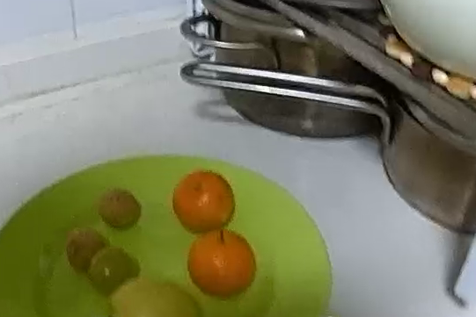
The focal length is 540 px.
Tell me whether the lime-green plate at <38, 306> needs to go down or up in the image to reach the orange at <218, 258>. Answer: Up
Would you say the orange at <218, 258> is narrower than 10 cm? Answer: Yep
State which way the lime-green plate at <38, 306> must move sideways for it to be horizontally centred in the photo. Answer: Right
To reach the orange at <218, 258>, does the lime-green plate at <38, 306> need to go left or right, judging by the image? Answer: Right
